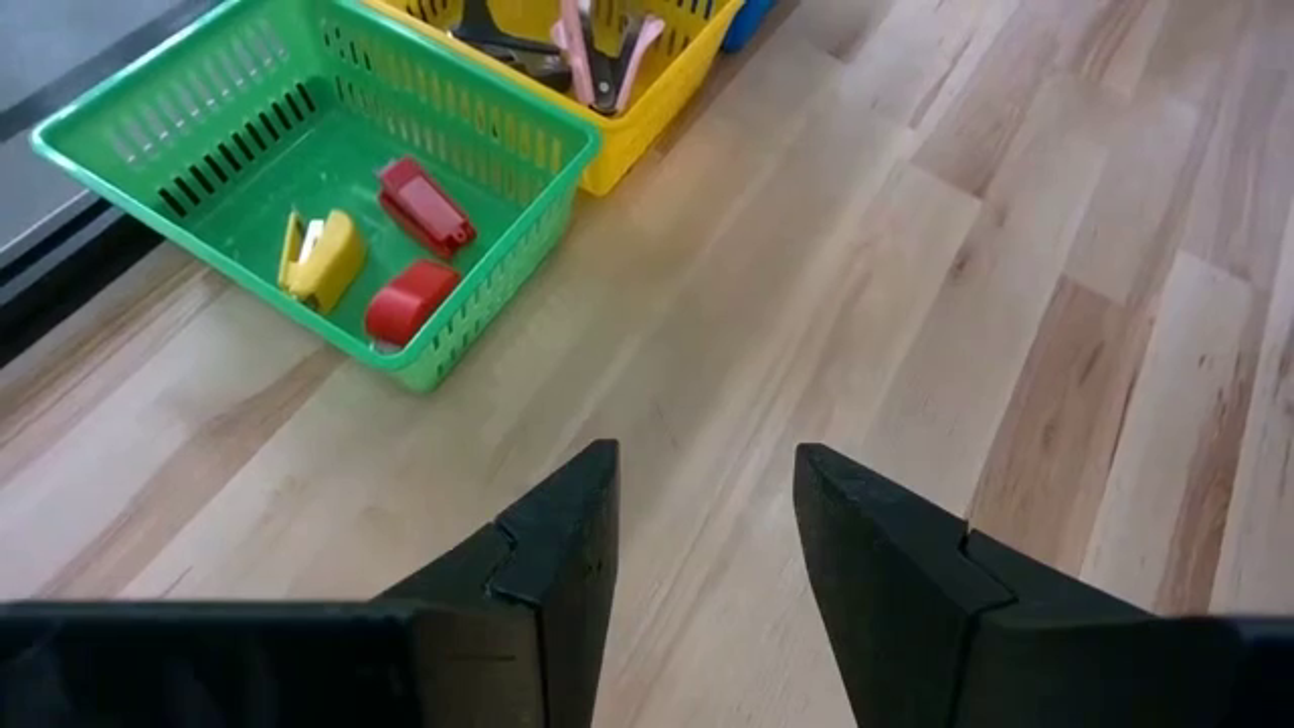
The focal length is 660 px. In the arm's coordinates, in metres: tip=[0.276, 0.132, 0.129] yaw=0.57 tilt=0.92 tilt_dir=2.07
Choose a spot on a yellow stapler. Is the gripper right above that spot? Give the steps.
Yellow stapler: pixel (320, 261)
Going straight down, the gripper lands at: (649, 629)
Offset right in the picture ≈ -0.123 m
Offset up in the picture ≈ 0.119 m
Picture right, in the arm's axes = (cos(yaw), sin(yaw)) = (cos(0.57), sin(0.57)) = (0.842, 0.540)
Picture up, in the arm's axes = (-sin(yaw), cos(yaw)) = (-0.540, 0.842)
Move = offset right · picture right + offset up · picture up = -0.123 · (0.842, 0.540) + 0.119 · (-0.540, 0.842) = (-0.168, 0.034) m
New position = tip + move = (0.276, 0.132) + (-0.168, 0.034) = (0.108, 0.166) m
Distance to move = √((-0.168)² + 0.034²) = 0.171 m
Lined up (within 0.02 m)? 0.171 ≥ 0.02, so no
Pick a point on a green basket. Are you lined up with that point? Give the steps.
Green basket: pixel (249, 124)
Going straight down, the gripper lands at: (649, 629)
Offset right in the picture ≈ -0.166 m
Offset up in the picture ≈ 0.184 m
Picture right, in the arm's axes = (cos(yaw), sin(yaw)) = (cos(0.57), sin(0.57)) = (0.842, 0.540)
Picture up, in the arm's axes = (-sin(yaw), cos(yaw)) = (-0.540, 0.842)
Move = offset right · picture right + offset up · picture up = -0.166 · (0.842, 0.540) + 0.184 · (-0.540, 0.842) = (-0.239, 0.065) m
New position = tip + move = (0.276, 0.132) + (-0.239, 0.065) = (0.037, 0.197) m
Distance to move = √((-0.239)² + 0.065²) = 0.248 m
Lined up (within 0.02 m)? 0.248 ≥ 0.02, so no
